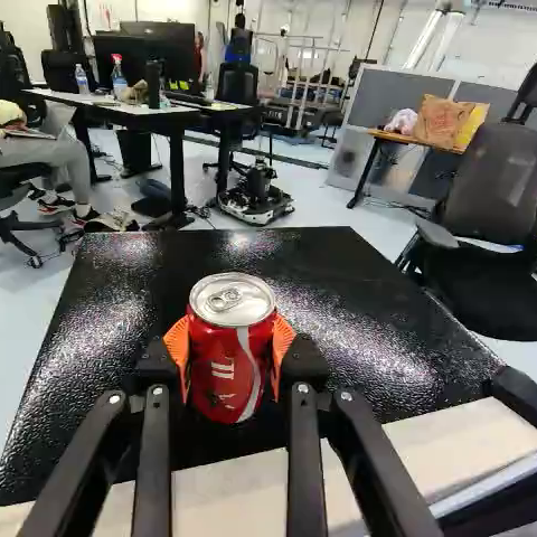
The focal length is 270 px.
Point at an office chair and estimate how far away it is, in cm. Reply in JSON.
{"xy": [500, 185], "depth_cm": 106.1}
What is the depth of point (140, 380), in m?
0.129
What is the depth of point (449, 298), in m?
0.988
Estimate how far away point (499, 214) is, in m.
1.090
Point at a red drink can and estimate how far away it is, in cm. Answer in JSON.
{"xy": [228, 363], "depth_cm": 17.1}
